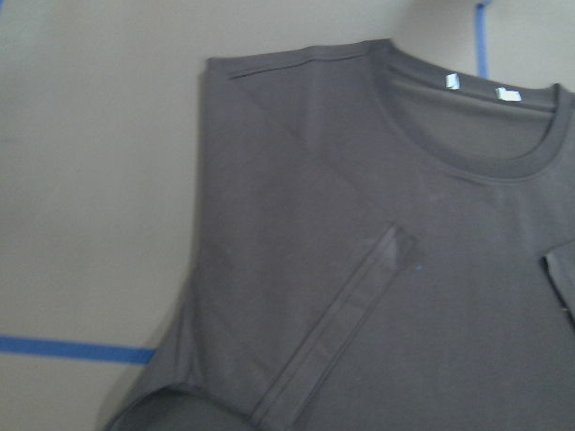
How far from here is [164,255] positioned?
28.5 cm

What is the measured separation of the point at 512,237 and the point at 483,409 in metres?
0.134

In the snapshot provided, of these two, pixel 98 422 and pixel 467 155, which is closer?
pixel 98 422

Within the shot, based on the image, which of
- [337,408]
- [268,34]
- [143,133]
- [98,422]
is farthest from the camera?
[268,34]

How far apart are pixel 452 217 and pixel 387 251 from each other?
0.216ft

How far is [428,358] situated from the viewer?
0.302 m

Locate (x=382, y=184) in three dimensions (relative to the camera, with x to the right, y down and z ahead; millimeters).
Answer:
(73, -24, 335)

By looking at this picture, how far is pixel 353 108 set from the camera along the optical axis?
0.349m

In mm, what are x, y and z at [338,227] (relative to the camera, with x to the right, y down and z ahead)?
(37, 9, 315)

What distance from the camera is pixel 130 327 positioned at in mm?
268

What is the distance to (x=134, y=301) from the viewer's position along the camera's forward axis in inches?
10.74

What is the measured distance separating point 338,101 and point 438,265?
0.487ft

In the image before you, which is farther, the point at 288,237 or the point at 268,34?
the point at 268,34

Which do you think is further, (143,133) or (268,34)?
(268,34)

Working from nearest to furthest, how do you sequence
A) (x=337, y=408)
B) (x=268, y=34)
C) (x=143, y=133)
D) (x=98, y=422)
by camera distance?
(x=98, y=422), (x=337, y=408), (x=143, y=133), (x=268, y=34)

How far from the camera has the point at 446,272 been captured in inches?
12.81

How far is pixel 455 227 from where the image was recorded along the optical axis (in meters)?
0.339

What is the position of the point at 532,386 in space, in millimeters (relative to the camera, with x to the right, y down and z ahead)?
(178, 124, 314)

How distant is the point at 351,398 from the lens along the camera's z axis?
281 mm

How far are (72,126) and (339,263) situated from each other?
20.5 centimetres

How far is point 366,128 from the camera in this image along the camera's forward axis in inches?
13.63

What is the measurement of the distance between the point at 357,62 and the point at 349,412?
268 mm

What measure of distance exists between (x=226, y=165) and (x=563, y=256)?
27.9cm
